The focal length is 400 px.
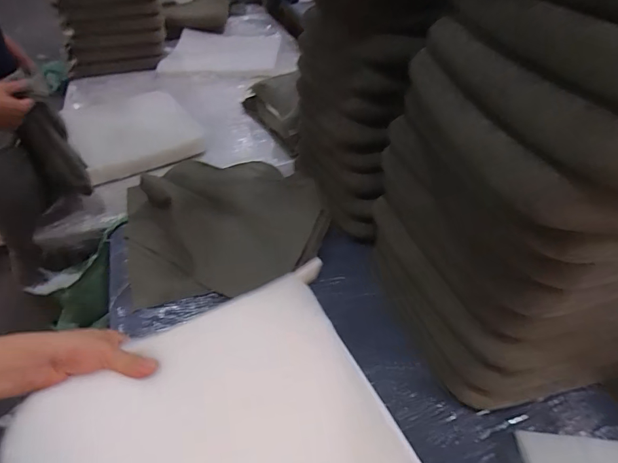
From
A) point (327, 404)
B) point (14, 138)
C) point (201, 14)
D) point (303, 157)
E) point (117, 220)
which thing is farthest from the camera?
point (201, 14)

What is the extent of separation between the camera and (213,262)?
37.69 inches

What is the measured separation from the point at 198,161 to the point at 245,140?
0.24 meters

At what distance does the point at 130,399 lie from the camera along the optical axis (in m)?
0.46

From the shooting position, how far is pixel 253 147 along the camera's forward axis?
55.19 inches

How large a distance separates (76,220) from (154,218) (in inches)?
8.98

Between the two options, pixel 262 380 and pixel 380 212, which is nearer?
pixel 262 380

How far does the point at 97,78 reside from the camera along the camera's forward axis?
1.80 metres

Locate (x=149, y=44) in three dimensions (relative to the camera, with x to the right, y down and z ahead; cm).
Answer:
(-79.6, -93.3, 192.7)

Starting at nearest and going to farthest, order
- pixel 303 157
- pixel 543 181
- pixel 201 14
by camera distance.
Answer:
pixel 543 181 < pixel 303 157 < pixel 201 14

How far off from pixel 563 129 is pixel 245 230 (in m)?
0.74

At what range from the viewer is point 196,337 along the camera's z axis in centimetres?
51.3

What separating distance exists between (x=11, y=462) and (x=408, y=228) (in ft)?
2.27

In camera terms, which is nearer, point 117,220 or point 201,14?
point 117,220

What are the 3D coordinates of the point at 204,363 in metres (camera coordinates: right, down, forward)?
(-0.135, 0.171, 0.503)

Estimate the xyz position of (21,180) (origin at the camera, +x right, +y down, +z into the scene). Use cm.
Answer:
(-72.9, -12.8, 96.0)

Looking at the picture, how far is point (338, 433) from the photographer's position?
49.1cm

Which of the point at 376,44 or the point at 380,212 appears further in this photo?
the point at 380,212

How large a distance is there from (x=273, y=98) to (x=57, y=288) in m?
1.02

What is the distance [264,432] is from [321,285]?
480mm

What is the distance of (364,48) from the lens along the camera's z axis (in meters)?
0.79

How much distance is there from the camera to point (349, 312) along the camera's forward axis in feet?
2.94

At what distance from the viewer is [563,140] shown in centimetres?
42.1
